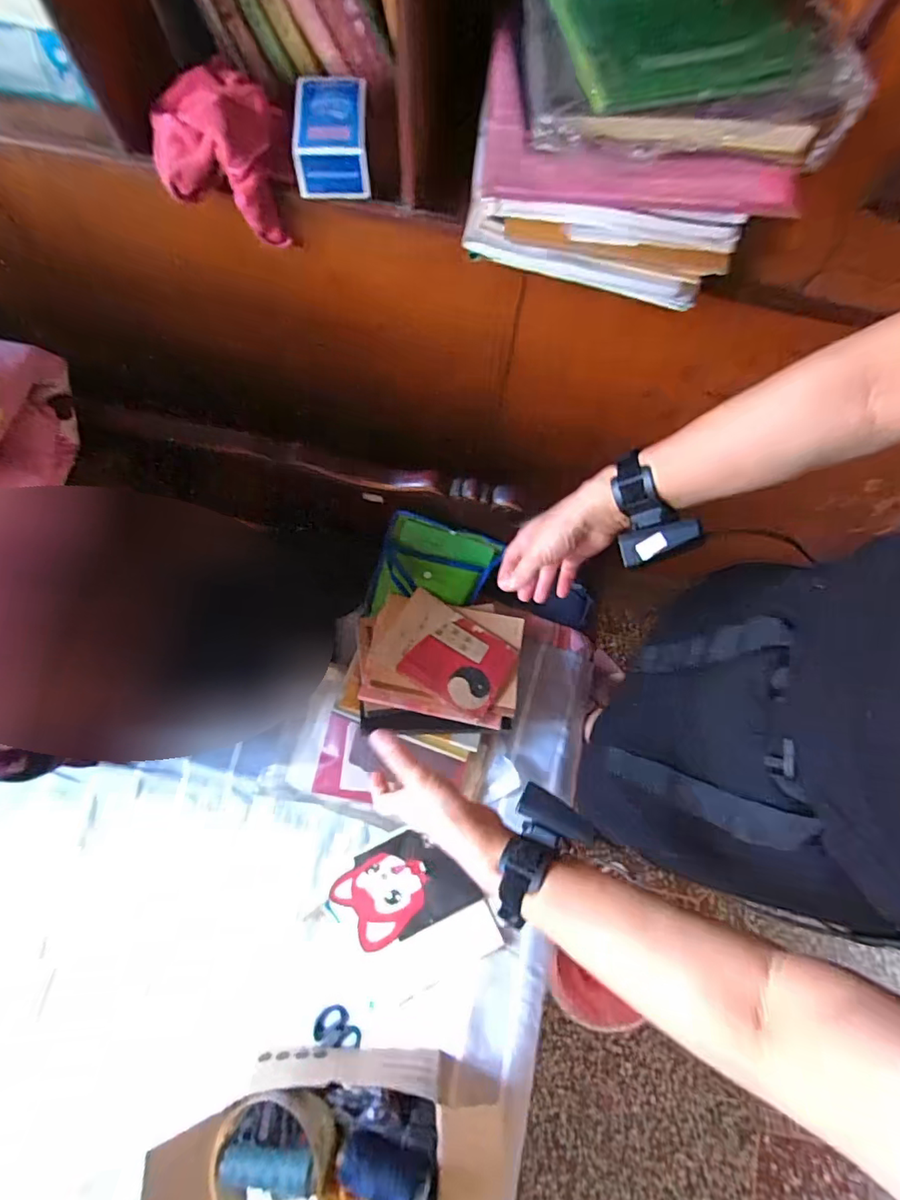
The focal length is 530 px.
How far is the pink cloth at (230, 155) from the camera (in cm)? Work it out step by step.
Edge pixels: (183, 73), (288, 246)
Actual size: about 19.8 cm
Size in the image = sqrt((288 - 183)^2 + (246 - 73)^2) = 202 px
Distance = focal length * actual size / size in the image = 530 * 19.8 / 202 = 52.0 cm
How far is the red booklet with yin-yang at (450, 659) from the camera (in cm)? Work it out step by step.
Edge pixels: (366, 635), (518, 665)
Actual size: about 22.7 cm
Size in the image = sqrt((518 - 366)^2 + (665 - 635)^2) = 155 px
Distance = focal length * actual size / size in the image = 530 * 22.7 / 155 = 77.6 cm
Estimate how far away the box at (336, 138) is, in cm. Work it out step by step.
Edge pixels: (331, 77), (331, 200)
Actual size: about 11.7 cm
Size in the image = 200 - 77 = 123 px
Distance = focal length * actual size / size in the image = 530 * 11.7 / 123 = 50.4 cm
